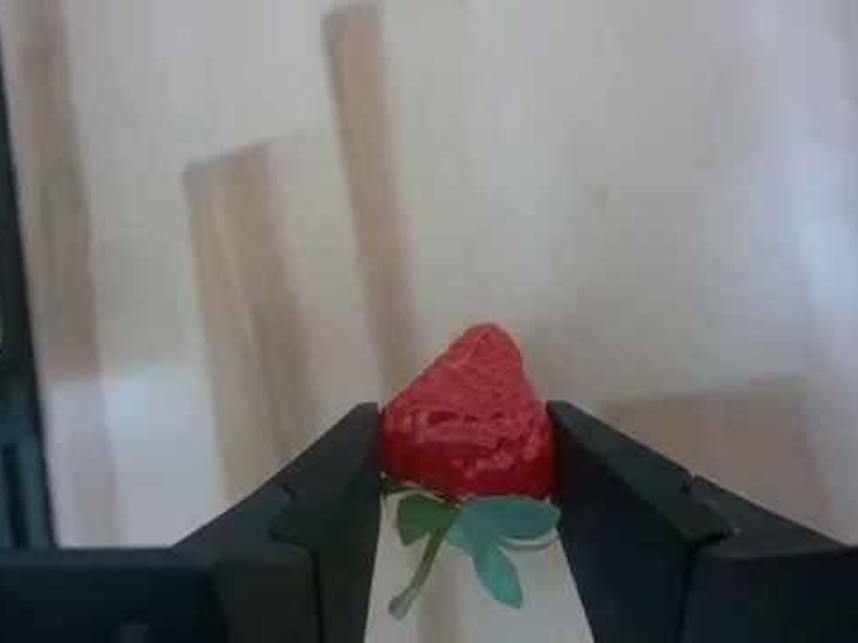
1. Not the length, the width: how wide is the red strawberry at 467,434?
0.027 meters
